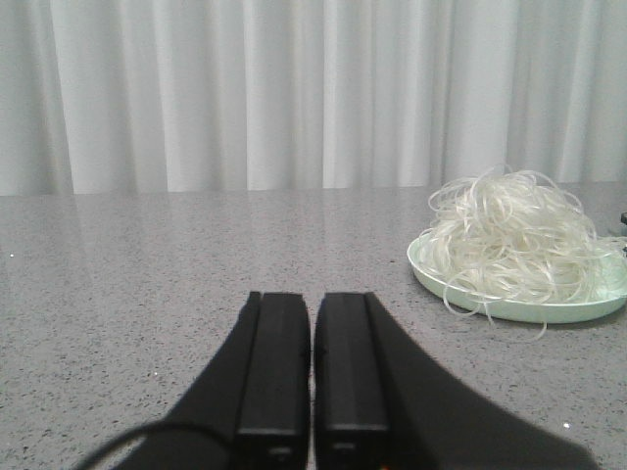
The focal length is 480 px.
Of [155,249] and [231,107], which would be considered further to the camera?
[231,107]

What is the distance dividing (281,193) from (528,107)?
434mm

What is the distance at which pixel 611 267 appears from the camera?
0.412m

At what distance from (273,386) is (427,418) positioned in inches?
1.06

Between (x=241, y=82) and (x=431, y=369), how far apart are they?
73.6 centimetres

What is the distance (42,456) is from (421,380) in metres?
0.240

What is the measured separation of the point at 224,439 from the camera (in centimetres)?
6.7

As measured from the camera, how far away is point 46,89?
777mm

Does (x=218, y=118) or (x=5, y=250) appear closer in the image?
(x=5, y=250)

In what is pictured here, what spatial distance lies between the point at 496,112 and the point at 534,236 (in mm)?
471

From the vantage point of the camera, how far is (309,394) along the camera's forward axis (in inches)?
3.25

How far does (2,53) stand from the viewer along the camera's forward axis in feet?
2.409

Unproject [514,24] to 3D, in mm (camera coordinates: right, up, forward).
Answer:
(306, 287, 739)

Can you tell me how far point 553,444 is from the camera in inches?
2.38

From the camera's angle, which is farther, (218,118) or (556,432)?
(218,118)

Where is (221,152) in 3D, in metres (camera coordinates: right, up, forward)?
(-0.155, 0.102, 0.807)

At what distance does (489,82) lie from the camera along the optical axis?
2.524ft

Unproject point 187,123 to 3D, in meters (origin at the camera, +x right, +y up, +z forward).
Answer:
(-0.204, 0.144, 0.777)

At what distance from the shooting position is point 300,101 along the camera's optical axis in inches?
30.95

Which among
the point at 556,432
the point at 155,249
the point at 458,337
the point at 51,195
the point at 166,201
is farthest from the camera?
the point at 51,195

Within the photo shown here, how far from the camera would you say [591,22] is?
2.446 ft

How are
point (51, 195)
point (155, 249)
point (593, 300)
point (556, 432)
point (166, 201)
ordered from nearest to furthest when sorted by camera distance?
point (556, 432) → point (593, 300) → point (155, 249) → point (166, 201) → point (51, 195)

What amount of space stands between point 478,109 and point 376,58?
0.186 metres
